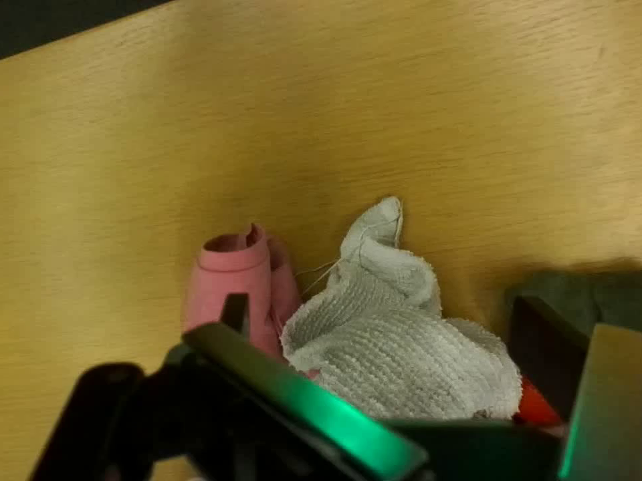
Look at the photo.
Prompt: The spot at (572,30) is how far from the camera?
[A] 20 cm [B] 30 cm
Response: [B]

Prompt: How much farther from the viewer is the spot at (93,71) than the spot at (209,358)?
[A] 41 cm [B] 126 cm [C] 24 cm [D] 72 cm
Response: [C]

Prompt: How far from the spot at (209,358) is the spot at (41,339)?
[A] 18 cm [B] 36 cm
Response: [B]

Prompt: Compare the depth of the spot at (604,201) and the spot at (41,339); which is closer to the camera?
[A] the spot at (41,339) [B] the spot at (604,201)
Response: [B]

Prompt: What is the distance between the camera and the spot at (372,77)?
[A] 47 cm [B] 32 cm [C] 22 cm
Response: [B]

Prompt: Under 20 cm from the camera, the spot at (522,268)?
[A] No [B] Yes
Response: [A]

